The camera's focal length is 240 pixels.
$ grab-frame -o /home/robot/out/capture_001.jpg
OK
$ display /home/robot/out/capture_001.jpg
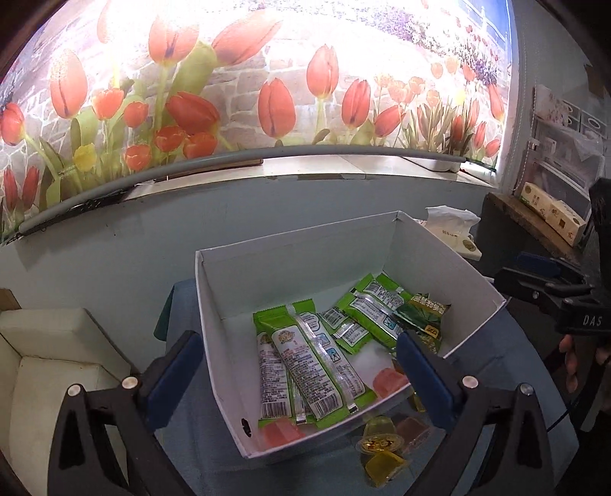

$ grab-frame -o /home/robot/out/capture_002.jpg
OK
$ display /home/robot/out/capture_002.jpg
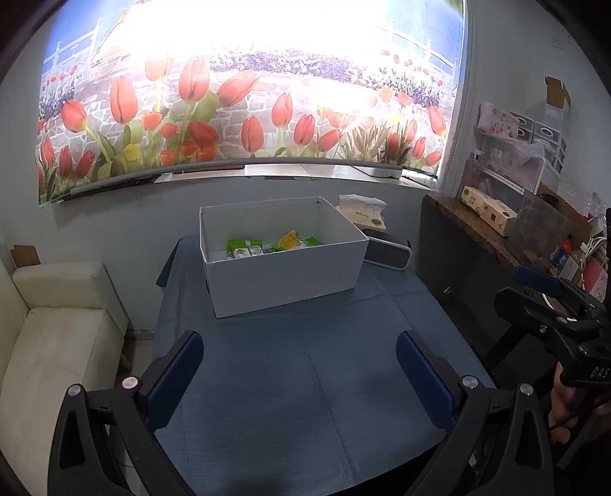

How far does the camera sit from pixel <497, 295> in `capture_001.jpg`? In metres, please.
About 0.195 metres
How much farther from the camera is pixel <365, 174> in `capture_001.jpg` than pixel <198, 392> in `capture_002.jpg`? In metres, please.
0.171 metres
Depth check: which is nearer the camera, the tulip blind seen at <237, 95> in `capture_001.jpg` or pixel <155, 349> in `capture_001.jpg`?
The tulip blind seen at <237, 95> in `capture_001.jpg`
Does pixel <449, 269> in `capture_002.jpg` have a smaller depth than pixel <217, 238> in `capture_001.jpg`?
Nope
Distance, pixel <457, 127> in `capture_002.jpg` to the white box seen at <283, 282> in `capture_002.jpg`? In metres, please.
About 0.883 metres
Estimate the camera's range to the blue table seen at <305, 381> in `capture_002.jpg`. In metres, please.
About 0.311 metres
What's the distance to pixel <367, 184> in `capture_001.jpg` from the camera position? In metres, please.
About 0.454 metres
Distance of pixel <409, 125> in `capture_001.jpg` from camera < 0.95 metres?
Yep
